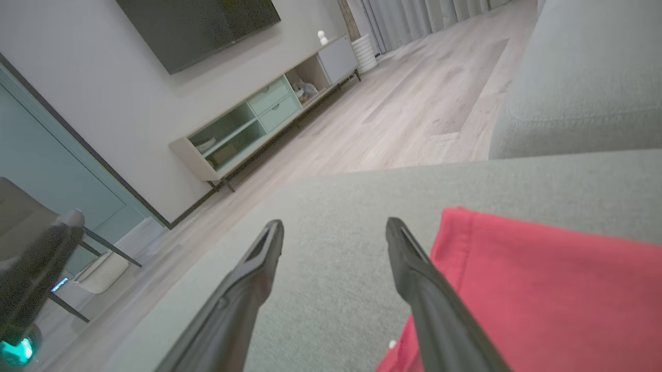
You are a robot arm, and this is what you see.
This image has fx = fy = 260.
### How far does point (366, 46) lie from the point of view of this shot? Round it.
2.8 metres.

### Ranking point (234, 29) and point (161, 25) by distance from the camera, which comes out farther?
Point (234, 29).

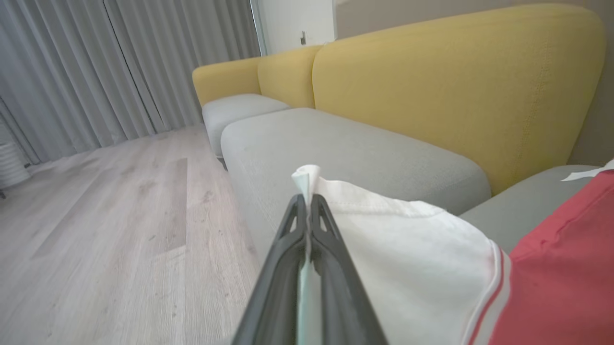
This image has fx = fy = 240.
### How far does point (513, 151) lie from the point of view of this shot? Round it.
0.6 metres.

### Ranking point (263, 30) and point (484, 109) by distance from the camera, which comes out farther?
Point (263, 30).

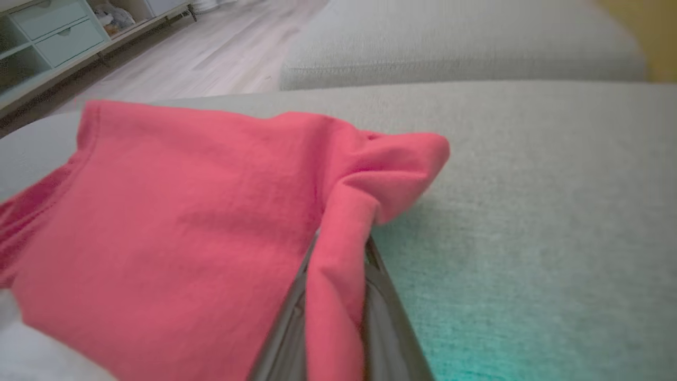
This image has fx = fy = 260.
### How far does point (444, 324) lie from the point of view of this shot? Round it.
0.1 metres.

### Ranking point (546, 248) and point (129, 47) by distance from the camera, which comes out farther?
Point (129, 47).

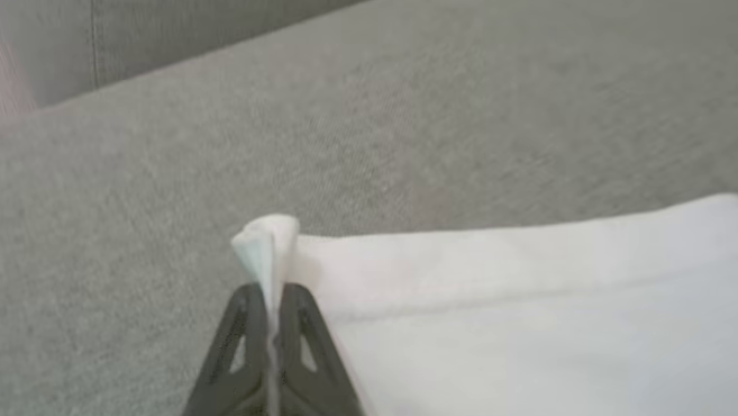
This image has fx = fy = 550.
### How far does point (129, 28) lie from the point of view of this shot? Round it.
0.3 metres.

### Ranking point (322, 101) and point (154, 310) by distance from the camera, which comes out farther?
Point (322, 101).

